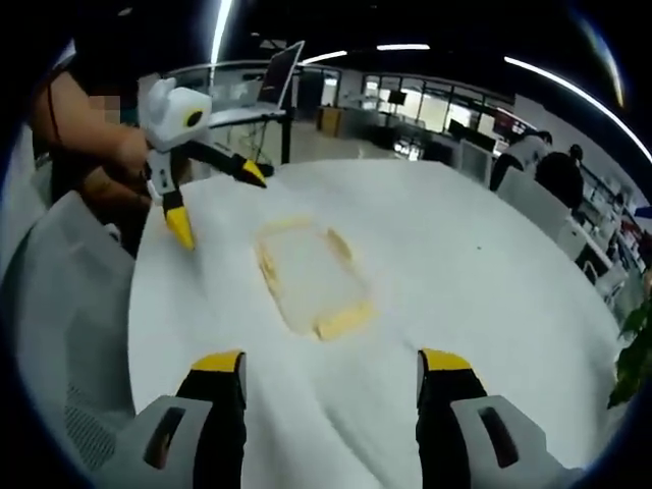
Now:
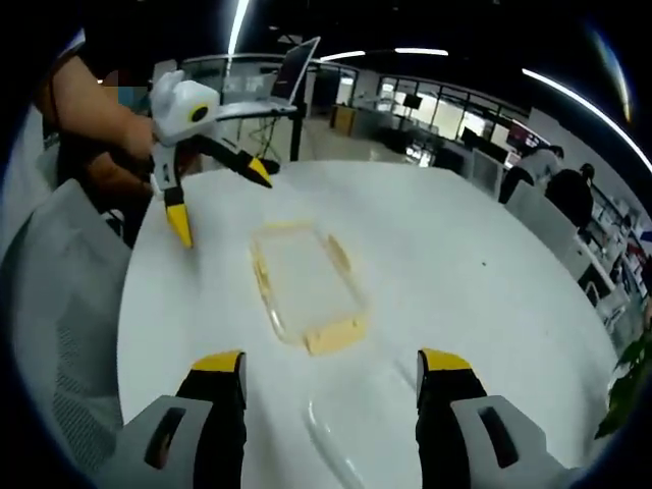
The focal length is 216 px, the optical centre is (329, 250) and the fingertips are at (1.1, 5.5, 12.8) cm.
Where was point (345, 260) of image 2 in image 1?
[346, 250]
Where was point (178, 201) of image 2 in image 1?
[178, 204]
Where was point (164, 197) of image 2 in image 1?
[163, 201]
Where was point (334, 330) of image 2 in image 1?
[342, 316]
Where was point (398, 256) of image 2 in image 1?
[396, 244]
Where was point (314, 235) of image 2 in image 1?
[314, 230]
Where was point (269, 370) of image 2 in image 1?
[281, 358]
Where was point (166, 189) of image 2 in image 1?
[165, 194]
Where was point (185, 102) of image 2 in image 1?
[180, 107]
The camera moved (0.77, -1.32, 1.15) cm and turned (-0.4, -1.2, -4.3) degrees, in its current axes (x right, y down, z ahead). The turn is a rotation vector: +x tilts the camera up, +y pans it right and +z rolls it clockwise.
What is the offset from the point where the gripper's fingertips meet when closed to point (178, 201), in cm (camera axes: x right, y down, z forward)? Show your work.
Same point in image 1: (178, 204)
Lens distortion: too large to triangulate
Estimated depth ≈ 19.1 cm
Right of the camera ≈ -16.6 cm
Down from the camera ≈ -5.5 cm
Offset = (right, down, depth) - fingertips = (-16.6, -5.5, 19.1) - (1.1, 5.5, 12.8) = (-17.7, -11.0, 6.3) cm
Would the fingertips close on that exact spot? no
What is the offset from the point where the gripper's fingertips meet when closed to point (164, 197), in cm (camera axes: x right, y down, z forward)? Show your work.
Same point in image 1: (163, 201)
Lens distortion: too large to triangulate
Estimated depth ≈ 18.3 cm
Right of the camera ≈ -18.3 cm
Down from the camera ≈ -6.0 cm
Offset = (right, down, depth) - fingertips = (-18.3, -6.0, 18.3) - (1.1, 5.5, 12.8) = (-19.4, -11.5, 5.5) cm
Would the fingertips close on that exact spot? no
